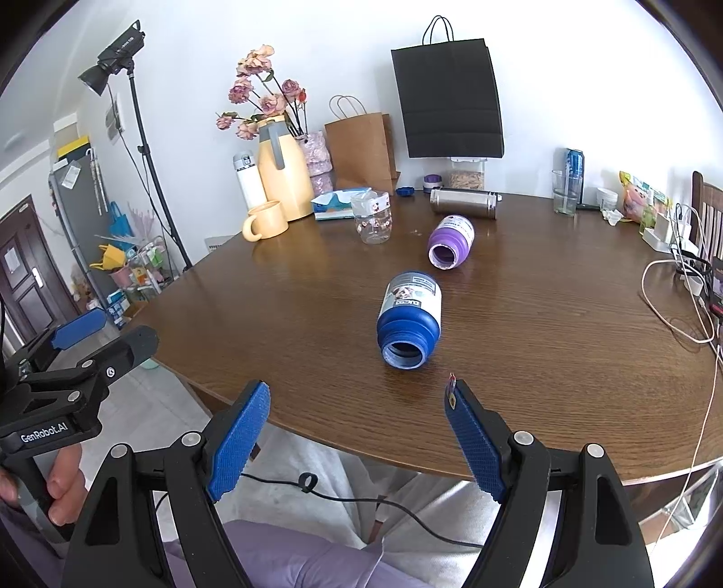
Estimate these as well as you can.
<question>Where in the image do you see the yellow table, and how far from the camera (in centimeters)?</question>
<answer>Yellow table not found.</answer>
<question>Which of the table @ 520,344 and point 517,120 is the camera farther from?</question>
<answer>Point 517,120.</answer>
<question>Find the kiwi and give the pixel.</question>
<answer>Not in view.</answer>
<question>I need to know which is nearer the camera, point 194,211 or point 473,386.</question>
<answer>Point 473,386.</answer>
